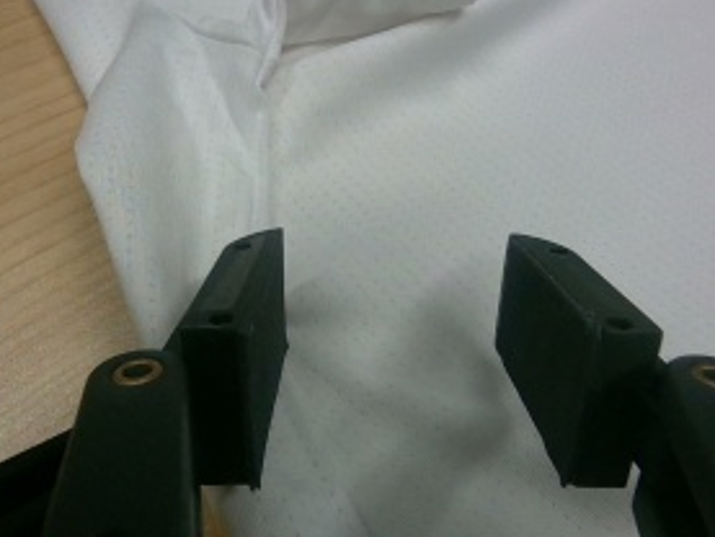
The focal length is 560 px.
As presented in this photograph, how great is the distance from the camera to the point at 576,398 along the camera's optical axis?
0.244 ft

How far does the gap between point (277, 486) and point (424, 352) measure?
38 millimetres

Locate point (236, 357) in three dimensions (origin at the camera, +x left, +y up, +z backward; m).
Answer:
(0.015, -0.011, -0.069)

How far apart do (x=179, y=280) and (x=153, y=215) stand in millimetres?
13

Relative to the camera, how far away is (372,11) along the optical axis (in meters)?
0.151

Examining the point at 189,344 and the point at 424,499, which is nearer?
the point at 189,344

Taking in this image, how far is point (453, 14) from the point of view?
6.42 inches

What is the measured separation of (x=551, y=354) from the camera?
82mm

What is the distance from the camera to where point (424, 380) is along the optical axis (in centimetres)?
11.0

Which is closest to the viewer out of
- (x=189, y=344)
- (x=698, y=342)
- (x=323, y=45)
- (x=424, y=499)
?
(x=189, y=344)

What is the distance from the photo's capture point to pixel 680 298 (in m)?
0.130

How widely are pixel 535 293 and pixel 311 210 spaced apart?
0.057 metres

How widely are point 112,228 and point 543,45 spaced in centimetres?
13.3

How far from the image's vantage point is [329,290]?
11.7 centimetres

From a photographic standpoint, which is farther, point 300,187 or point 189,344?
point 300,187

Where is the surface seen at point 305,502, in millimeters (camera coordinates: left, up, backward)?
(9, -40, -96)

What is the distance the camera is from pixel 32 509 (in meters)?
0.060

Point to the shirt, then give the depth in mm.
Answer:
(571, 107), 155 mm
